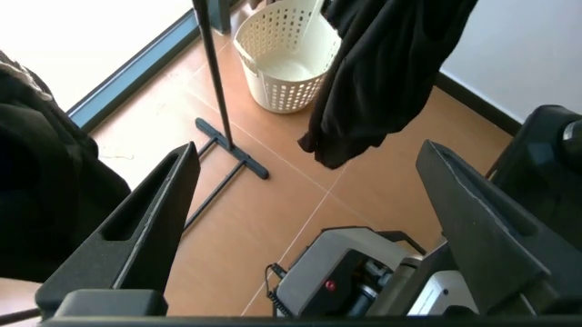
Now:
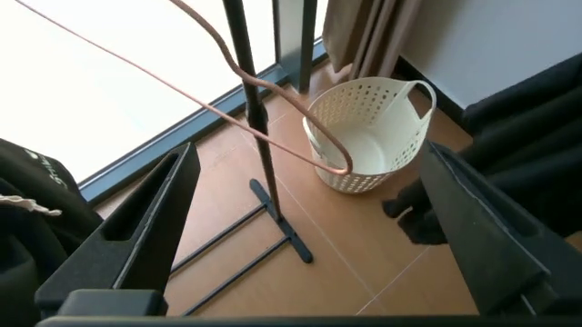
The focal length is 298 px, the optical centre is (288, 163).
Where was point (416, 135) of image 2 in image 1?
[333, 46]
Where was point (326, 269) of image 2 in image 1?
[282, 180]
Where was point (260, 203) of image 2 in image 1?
[210, 138]
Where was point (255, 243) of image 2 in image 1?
[214, 174]
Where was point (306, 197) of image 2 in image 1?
[250, 125]
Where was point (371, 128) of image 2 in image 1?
[295, 53]
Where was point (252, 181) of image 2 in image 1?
[197, 119]
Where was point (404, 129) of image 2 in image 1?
[322, 44]
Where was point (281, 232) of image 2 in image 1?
[235, 159]
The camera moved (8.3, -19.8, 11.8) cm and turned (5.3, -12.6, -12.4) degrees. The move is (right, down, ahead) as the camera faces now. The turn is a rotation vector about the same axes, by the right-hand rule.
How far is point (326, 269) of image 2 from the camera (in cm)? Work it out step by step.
In image 1: (282, 180)
Lens distortion: small
Corrected for the turn = (282, 180) rotated by (-5.3, 12.6, 12.4) degrees = (341, 214)
Shift in y = 214 - 269 = -55 px
Pixels from centre = 214 - 163 = 51 px
Depth = (focal length · move down - pixels from centre · move ahead) / shift = (298 · (-19.8) - 51 · 11.8) / (-55) = (-5900.4 - 601.8) / (-55) = -6502.2 / (-55) = 118.2 cm
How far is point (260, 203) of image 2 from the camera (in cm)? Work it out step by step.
In image 1: (210, 138)
Lens distortion: small
Corrected for the turn = (210, 138) rotated by (-5.3, 12.6, 12.4) degrees = (281, 157)
Shift in y = 157 - 203 = -46 px
Pixels from centre = 157 - 163 = -6 px
Depth = (focal length · move down - pixels from centre · move ahead) / shift = (298 · (-19.8) - (-6) · 11.8) / (-46) = (-5900.4 - (-70.8)) / (-46) = -5829.6 / (-46) = 126.7 cm
